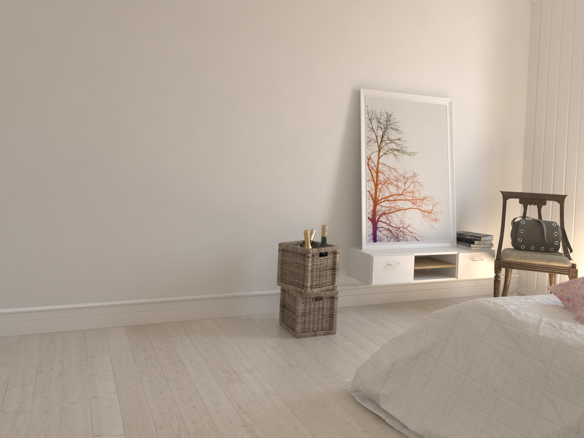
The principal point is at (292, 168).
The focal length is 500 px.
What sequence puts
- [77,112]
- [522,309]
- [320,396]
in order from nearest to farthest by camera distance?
[522,309]
[320,396]
[77,112]

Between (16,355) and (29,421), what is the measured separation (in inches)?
28.6

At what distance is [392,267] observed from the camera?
136 inches

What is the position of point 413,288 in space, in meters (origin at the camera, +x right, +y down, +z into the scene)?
(0.95, 0.94, 3.95)

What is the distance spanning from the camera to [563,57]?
406cm

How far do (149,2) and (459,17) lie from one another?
2434 mm

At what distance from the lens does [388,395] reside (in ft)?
6.96

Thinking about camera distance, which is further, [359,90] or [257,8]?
[359,90]

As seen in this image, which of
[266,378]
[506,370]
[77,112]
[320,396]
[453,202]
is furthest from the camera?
[453,202]

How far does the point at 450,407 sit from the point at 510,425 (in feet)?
0.87

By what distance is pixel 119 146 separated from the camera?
9.98ft

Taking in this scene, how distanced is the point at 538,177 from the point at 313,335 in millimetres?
2470

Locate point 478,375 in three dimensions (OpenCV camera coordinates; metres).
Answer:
(0.70, 0.78, 1.89)

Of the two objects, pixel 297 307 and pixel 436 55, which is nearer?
pixel 297 307

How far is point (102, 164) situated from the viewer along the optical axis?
9.86ft

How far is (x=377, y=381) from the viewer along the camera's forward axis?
2176 mm

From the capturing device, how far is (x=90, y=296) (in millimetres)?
3003

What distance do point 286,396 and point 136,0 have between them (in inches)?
93.4

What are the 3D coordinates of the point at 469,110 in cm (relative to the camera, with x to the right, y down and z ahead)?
(145, -47, 412)

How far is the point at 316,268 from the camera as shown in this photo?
3036 mm

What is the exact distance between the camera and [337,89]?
3.63 meters

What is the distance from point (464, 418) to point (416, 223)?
203 cm

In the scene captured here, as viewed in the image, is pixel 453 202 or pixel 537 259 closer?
pixel 537 259
